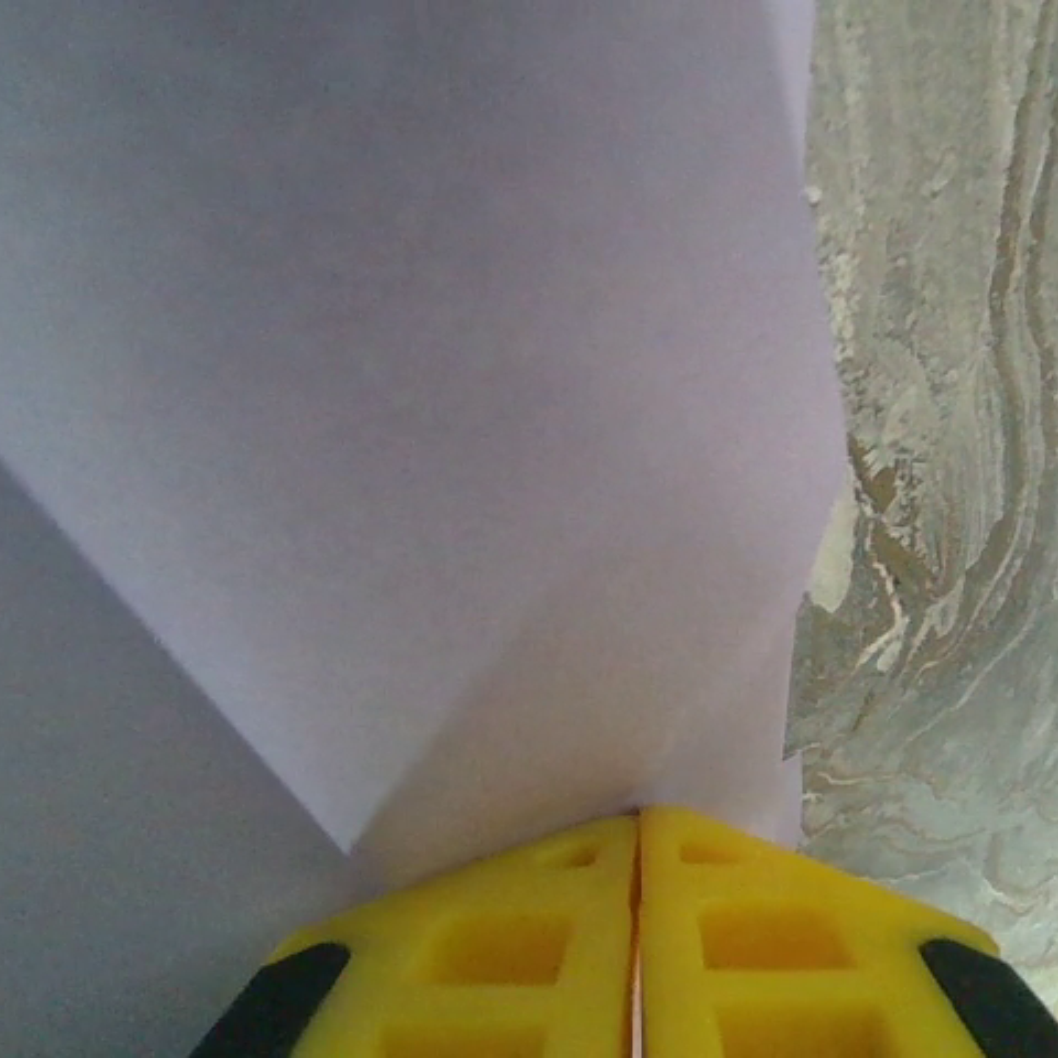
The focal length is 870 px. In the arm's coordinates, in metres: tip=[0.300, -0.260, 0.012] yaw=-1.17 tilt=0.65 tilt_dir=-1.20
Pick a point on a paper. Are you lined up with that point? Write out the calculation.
Paper: pixel (391, 329)
Where the gripper would land, going straight down: (625, 853)
Offset right in the image: about -0.019 m
Offset up in the image: about 0.059 m
Image right, in the arm's axes = (cos(yaw), sin(yaw)) = (cos(-1.17), sin(-1.17)) = (0.390, -0.921)
Image up, in the arm's axes = (-sin(yaw), cos(yaw)) = (0.921, 0.390)
Move = offset right * image right + offset up * image up = -0.019 * (0.390, -0.921) + 0.059 * (0.921, 0.390) = (0.047, 0.041) m
Target = tip + move = (0.300, -0.260) + (0.047, 0.041) = (0.347, -0.219) m
Distance to move = sqrt(0.047^2 + 0.041^2) = 0.062 m
Lined up (within 0.02 m)? 0.062 >= 0.02, so no
